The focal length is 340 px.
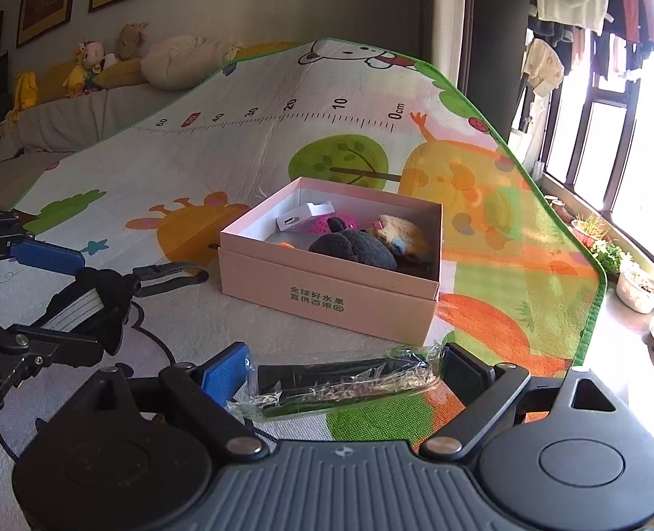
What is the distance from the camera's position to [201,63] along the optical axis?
989 mm

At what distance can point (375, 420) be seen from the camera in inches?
8.65

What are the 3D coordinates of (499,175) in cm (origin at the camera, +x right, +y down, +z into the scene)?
(28.0, -14.7, 48.5)

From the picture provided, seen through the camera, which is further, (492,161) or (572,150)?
(572,150)

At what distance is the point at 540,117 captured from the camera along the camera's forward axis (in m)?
2.746

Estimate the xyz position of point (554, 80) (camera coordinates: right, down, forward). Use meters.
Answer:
(0.999, -0.829, 1.081)

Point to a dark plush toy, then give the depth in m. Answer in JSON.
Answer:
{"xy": [355, 250], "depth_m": 0.285}

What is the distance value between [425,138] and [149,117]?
728 mm

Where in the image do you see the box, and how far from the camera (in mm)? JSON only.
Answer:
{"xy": [334, 295], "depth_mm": 284}

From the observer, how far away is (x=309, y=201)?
462 millimetres

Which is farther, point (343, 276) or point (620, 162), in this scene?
point (620, 162)

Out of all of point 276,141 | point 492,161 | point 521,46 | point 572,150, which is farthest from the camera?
point 572,150

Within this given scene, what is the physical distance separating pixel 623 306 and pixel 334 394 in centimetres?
200.3

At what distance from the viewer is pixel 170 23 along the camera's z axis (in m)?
1.155

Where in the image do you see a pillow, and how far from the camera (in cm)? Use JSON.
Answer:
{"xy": [180, 62], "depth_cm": 99.9}

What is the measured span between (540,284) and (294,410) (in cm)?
37.9

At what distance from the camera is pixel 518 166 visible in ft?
1.613

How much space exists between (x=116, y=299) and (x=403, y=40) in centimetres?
139.3

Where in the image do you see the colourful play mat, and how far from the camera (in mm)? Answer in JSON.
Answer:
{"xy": [248, 150], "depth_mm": 584}

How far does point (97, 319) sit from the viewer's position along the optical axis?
0.158m

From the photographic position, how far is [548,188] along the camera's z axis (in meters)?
2.782
